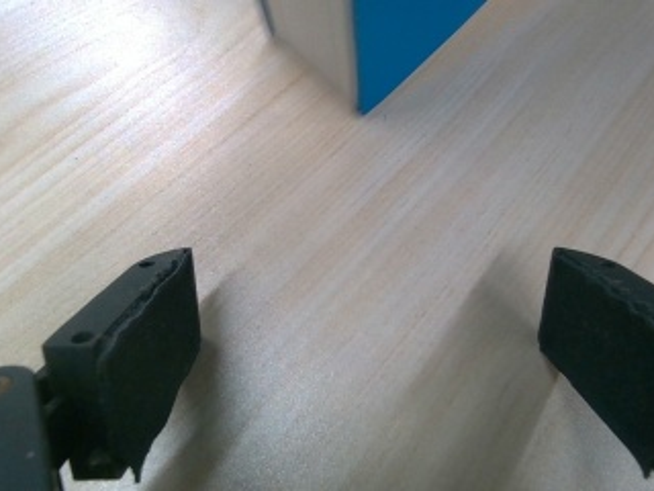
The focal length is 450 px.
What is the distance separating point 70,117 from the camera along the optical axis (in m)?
0.14

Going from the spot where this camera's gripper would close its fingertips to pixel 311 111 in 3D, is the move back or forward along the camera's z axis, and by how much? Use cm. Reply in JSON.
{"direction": "forward", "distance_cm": 2.7}

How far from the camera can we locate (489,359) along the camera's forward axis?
104mm

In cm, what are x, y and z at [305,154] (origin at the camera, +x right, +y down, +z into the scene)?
(-0.6, -2.7, 13.3)

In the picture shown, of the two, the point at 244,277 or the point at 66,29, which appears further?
the point at 66,29

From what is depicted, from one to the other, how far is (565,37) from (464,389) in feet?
0.44

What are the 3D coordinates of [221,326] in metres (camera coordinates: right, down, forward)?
(-0.026, 0.020, 0.108)

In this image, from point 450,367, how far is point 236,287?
56 mm

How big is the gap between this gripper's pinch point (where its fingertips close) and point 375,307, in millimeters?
9

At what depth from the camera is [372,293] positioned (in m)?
0.11

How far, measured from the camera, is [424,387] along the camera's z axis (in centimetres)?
10.1

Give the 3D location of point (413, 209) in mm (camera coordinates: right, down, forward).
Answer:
(24, -10, 124)

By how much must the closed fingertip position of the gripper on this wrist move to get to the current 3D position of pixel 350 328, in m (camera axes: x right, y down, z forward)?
(-0.004, 0.013, -0.006)

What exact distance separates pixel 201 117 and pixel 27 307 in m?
0.07

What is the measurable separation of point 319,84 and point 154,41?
62 millimetres

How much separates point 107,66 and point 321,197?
0.09 meters

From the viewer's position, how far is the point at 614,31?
15.9 centimetres

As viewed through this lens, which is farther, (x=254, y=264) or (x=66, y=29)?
(x=66, y=29)

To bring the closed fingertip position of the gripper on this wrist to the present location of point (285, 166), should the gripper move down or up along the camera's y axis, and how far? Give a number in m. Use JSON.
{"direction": "up", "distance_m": 0.031}

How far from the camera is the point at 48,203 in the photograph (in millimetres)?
124

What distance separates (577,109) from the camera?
142mm

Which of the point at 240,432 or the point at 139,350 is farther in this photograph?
the point at 240,432

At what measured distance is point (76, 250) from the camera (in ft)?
0.38

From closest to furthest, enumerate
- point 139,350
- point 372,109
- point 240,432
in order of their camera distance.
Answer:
1. point 139,350
2. point 240,432
3. point 372,109

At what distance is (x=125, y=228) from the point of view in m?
0.12

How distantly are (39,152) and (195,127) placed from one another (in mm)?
46

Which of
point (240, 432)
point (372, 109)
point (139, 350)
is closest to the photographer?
point (139, 350)
